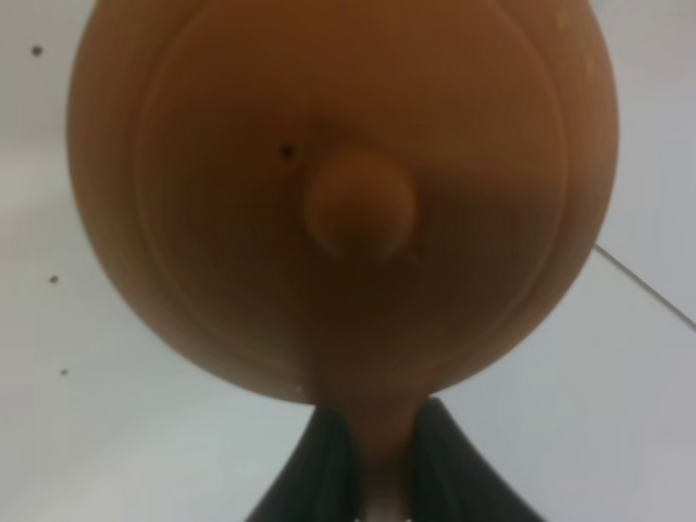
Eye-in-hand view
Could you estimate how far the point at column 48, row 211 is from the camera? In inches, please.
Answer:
7.6 inches
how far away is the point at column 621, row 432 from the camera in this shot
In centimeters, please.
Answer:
45.9 centimeters
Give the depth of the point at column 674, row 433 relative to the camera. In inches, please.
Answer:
17.2 inches
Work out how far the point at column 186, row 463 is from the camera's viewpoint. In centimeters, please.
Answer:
39.5 centimeters
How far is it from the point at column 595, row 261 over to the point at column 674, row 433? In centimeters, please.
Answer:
12.7 centimeters
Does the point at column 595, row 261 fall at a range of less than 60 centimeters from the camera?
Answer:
Yes
